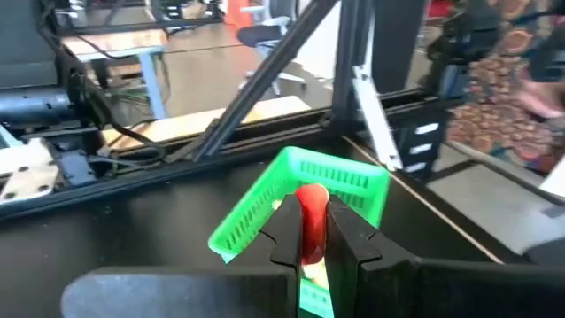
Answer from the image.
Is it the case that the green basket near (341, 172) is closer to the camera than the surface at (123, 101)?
Yes
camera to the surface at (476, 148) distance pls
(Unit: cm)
Around 183.9 cm.
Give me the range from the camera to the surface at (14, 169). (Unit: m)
Estimated at 0.358 m.
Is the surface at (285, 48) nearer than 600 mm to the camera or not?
Yes
